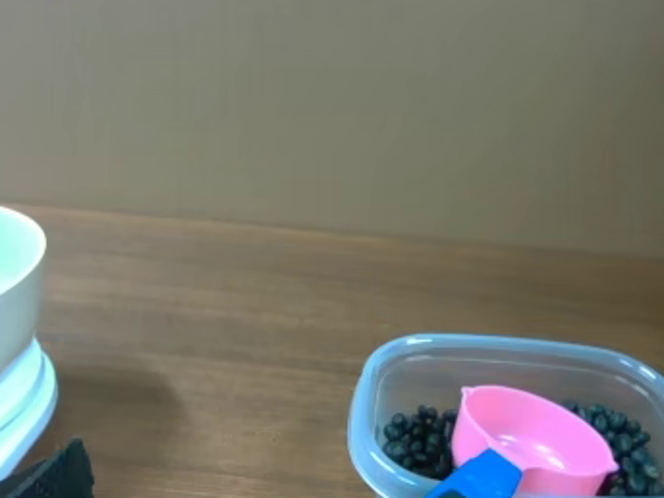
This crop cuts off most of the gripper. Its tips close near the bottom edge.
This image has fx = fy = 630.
forward fingertip travel left to the pink scoop at column 512, row 423: 19 cm
TCP lateral offset to the pink scoop at column 512, row 423: 6 cm right
